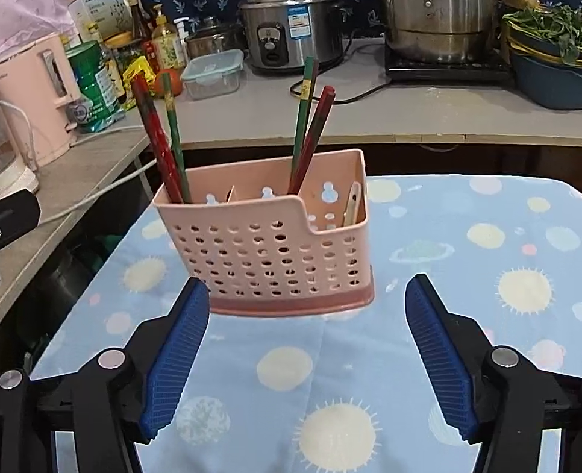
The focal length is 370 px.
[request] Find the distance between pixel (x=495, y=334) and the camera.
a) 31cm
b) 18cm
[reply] a) 31cm
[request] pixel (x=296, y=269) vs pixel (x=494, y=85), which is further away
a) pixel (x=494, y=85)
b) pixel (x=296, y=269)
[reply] a) pixel (x=494, y=85)
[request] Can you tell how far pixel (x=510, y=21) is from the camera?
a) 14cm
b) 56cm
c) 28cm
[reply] b) 56cm
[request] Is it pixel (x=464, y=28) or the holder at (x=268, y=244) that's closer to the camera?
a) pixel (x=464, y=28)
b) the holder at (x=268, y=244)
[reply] b) the holder at (x=268, y=244)
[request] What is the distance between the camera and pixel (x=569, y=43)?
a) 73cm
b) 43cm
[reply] b) 43cm
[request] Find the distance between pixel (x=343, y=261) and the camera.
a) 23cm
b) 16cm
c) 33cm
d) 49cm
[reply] c) 33cm
